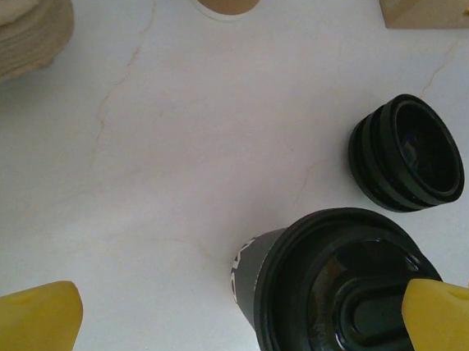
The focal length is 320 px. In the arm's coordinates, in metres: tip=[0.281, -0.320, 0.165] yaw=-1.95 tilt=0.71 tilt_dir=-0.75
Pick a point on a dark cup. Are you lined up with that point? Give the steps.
Dark cup: at (386, 147)
Spot straight below the gripper: (181, 266)
Offset right in the image: about 0.136 m
Offset up in the image: about 0.080 m
Image right, in the arm's axes = (cos(yaw), sin(yaw)) = (cos(-1.95), sin(-1.95)) = (-0.370, -0.929)
Image up, in the arm's axes = (-sin(yaw), cos(yaw)) = (0.929, -0.370)
Move = offset right * image right + offset up * image up = 0.136 * (-0.370, -0.929) + 0.080 * (0.929, -0.370) = (0.024, -0.156) m
Goal = tip + move = (0.281, -0.320) + (0.024, -0.156) = (0.305, -0.476) m
Distance to move = sqrt(0.024^2 + (-0.156)^2) = 0.158 m
Lined up (within 0.02 m)? 0.158 >= 0.02, so no
